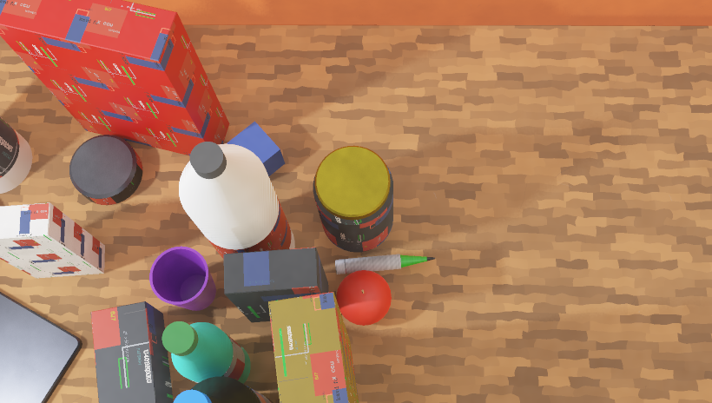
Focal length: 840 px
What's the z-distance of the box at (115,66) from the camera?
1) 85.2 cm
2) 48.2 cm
1
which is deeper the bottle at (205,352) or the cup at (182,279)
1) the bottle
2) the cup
2
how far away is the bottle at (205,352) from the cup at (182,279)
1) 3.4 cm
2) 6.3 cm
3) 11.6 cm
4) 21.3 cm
4
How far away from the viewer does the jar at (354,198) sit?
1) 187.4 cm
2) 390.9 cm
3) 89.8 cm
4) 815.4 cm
3
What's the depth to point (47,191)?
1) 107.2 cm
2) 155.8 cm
1
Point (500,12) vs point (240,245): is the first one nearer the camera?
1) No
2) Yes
1
